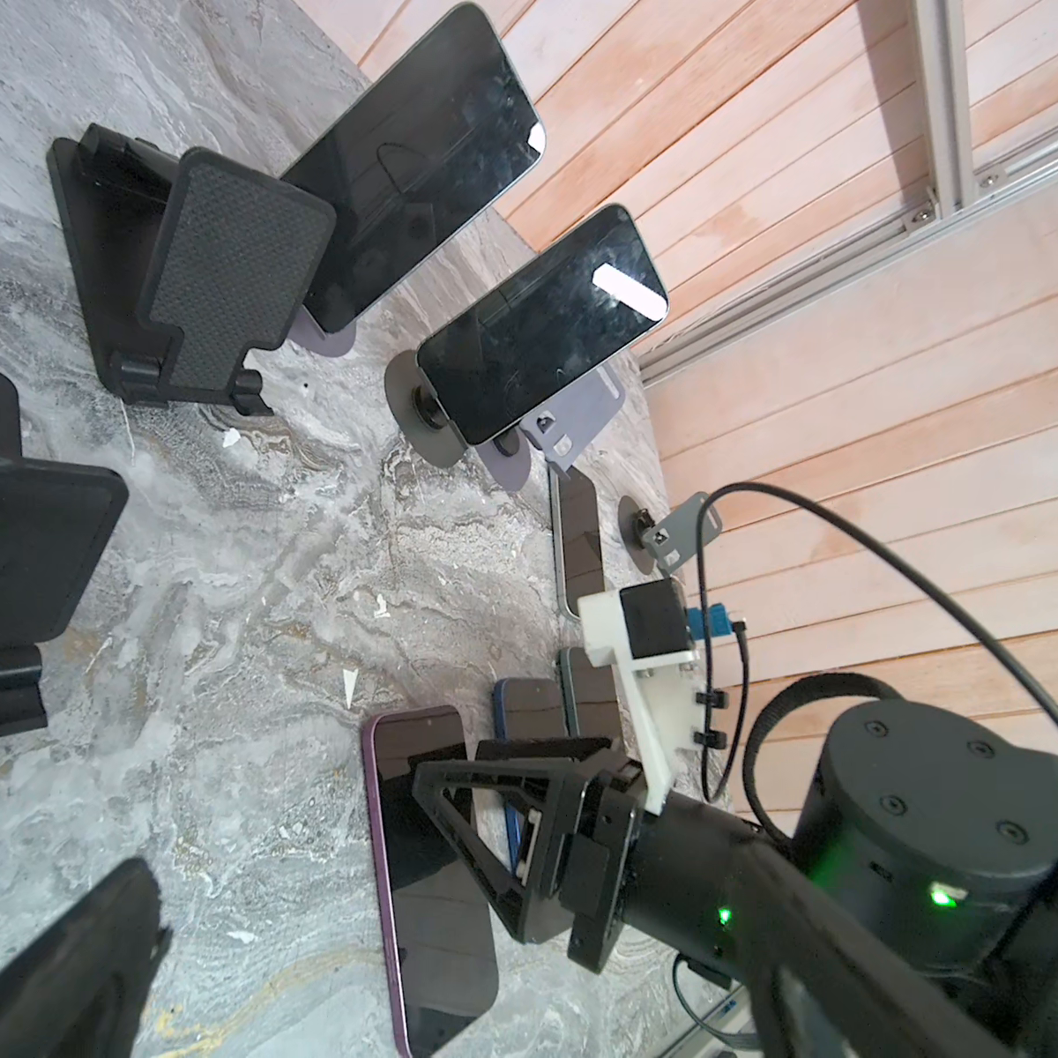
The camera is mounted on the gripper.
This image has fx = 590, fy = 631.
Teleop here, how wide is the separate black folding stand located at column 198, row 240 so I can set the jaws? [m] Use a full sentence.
To fit around the separate black folding stand located at column 198, row 240, the fingers should spread 0.101 m.
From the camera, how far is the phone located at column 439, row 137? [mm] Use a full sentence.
Seen from the camera, the phone located at column 439, row 137 lies at a depth of 289 mm.
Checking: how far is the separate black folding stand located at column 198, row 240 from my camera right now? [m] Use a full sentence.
The distance between the lens and the separate black folding stand located at column 198, row 240 is 0.223 m.
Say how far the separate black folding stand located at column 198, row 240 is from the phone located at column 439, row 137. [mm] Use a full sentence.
Measured point to point, the separate black folding stand located at column 198, row 240 and the phone located at column 439, row 137 are 137 mm apart.
